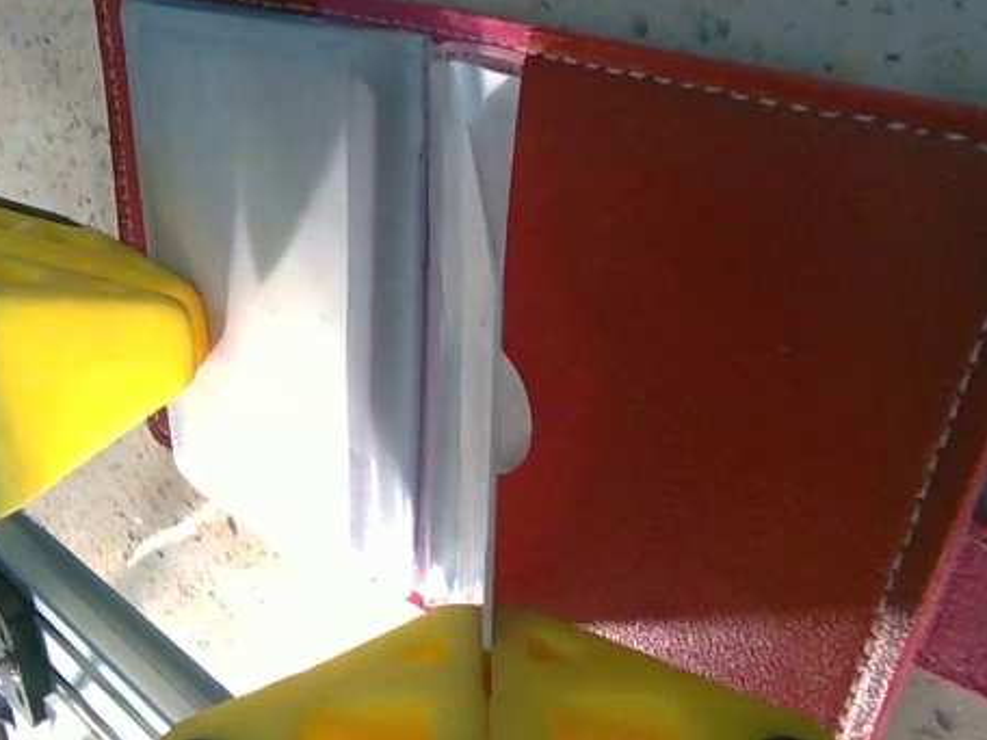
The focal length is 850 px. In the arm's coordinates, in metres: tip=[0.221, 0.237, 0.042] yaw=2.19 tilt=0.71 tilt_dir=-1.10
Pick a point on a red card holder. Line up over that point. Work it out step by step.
Red card holder: pixel (782, 282)
Going straight down, the gripper lands at: (622, 537)
Offset right in the picture: about 0.018 m
Offset up in the picture: about 0.039 m
Picture right, in the arm's axes = (cos(yaw), sin(yaw)) = (cos(2.19), sin(2.19)) = (-0.580, 0.814)
Picture up, in the arm's axes = (-sin(yaw), cos(yaw)) = (-0.814, -0.580)
Move = offset right * picture right + offset up * picture up = 0.018 * (-0.580, 0.814) + 0.039 * (-0.814, -0.580) = (-0.042, -0.008) m
Target = tip + move = (0.221, 0.237) + (-0.042, -0.008) = (0.179, 0.229) m
Length of the move = sqrt((-0.042)^2 + (-0.008)^2) = 0.043 m
Lined up before the move (within 0.02 m)? 0.043 >= 0.02, so no
